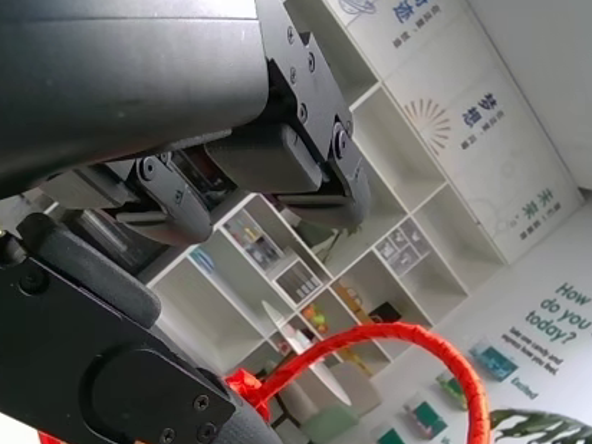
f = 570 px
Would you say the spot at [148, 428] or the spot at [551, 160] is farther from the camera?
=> The more distant is the spot at [551, 160].
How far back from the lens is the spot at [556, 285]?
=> Maybe 3.72 m.
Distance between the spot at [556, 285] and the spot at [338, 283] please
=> About 1.45 m apart.
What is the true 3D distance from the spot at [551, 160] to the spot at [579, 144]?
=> Somewhere around 0.27 m.
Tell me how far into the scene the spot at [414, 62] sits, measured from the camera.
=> Close to 3.69 m.
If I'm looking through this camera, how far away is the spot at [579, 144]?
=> 3.78 m or so.
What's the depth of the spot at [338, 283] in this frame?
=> That's 4.21 m.
